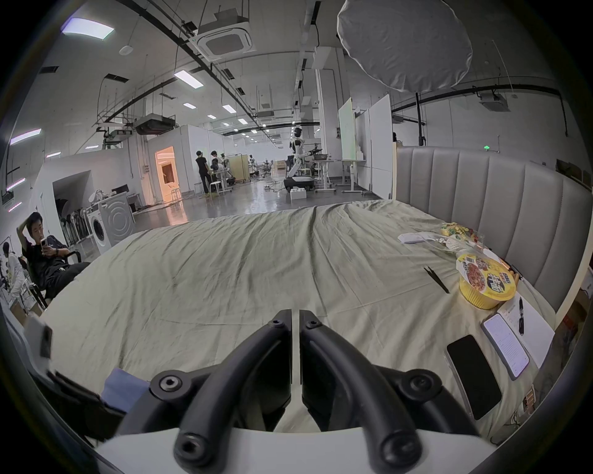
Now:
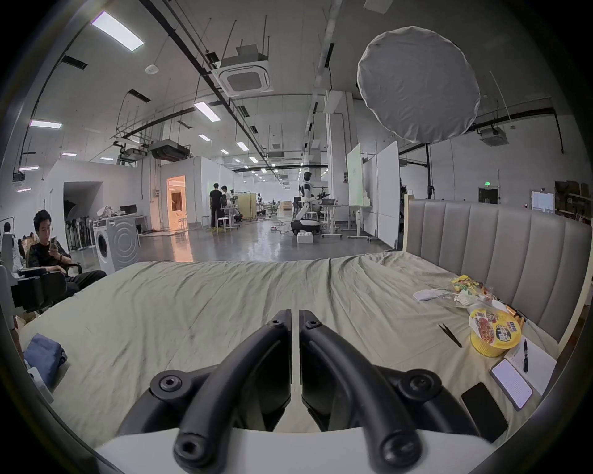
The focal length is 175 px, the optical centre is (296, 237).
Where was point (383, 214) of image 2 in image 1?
[376, 168]
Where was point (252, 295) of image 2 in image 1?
[234, 243]
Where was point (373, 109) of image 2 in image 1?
[356, 59]
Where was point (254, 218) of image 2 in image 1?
[247, 179]
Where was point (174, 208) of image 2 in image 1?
[166, 181]
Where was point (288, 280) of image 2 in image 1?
[271, 227]
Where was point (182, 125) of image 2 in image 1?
[164, 97]
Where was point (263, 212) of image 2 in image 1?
[256, 173]
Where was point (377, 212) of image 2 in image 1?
[371, 166]
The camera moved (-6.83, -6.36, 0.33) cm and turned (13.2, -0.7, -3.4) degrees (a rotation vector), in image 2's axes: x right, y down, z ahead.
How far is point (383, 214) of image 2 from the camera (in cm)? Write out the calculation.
Same point in image 1: (376, 168)
Lens distortion: too large to triangulate
Depth ≈ 301.7 cm
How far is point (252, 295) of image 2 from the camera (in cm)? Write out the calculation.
Same point in image 1: (234, 243)
Lens distortion: small
Without the rotation = (234, 243) rotated by (-13.2, 0.7, 3.4) degrees = (233, 280)
Disparity in x = 233 − 252 = -19 px
Pixels from centre = 233 − 296 = -63 px
Depth = (focal length × move right − pixels from centre × move ahead) ÷ disparity = (175 × (-6.83) − (-63) × 0.33) ÷ (-19) = (-1195.25 − (-20.79)) ÷ (-19) = -1174.46 ÷ (-19) = 61.8 cm
